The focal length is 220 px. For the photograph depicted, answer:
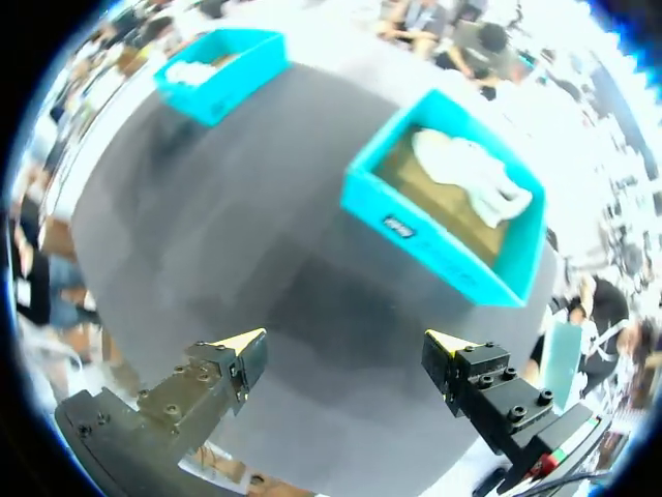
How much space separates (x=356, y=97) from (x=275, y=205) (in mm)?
359

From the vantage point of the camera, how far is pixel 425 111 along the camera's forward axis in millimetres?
397

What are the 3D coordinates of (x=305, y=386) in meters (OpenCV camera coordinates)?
(-0.077, 0.254, 0.358)

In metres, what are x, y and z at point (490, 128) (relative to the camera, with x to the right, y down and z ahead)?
(0.306, -0.266, 0.326)

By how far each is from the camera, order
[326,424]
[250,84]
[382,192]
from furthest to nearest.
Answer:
[250,84]
[326,424]
[382,192]

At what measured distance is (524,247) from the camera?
1.132ft

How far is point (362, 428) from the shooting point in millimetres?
353

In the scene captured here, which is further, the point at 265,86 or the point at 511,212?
the point at 265,86

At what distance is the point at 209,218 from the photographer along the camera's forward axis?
38.4 cm

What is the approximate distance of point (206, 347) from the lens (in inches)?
2.94

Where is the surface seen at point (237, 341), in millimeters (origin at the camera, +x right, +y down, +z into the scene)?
(-53, 42, 91)

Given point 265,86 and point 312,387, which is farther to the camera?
point 265,86

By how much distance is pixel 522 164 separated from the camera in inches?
13.16

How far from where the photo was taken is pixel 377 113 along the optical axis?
459 millimetres

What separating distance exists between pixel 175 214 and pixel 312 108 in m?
0.413

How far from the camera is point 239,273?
0.377m

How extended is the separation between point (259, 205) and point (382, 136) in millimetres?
264

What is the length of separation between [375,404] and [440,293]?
0.265m

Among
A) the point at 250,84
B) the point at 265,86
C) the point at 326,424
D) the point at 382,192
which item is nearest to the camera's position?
the point at 382,192

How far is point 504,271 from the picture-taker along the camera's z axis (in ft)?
1.242

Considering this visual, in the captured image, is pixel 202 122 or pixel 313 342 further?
pixel 202 122

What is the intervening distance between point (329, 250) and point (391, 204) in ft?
0.512

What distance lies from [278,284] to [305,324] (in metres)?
0.089
